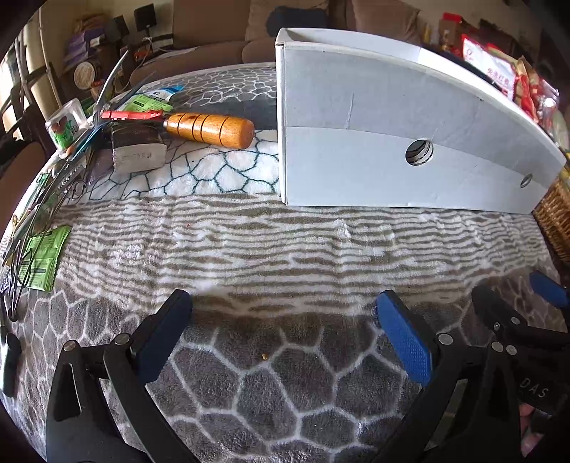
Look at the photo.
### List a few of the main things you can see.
Box, wooden-handled tool, blanket, cables, sofa

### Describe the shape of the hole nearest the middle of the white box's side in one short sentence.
The hole is round.

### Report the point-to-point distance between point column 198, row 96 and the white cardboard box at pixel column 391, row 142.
329 mm

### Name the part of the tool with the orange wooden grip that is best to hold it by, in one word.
Handle

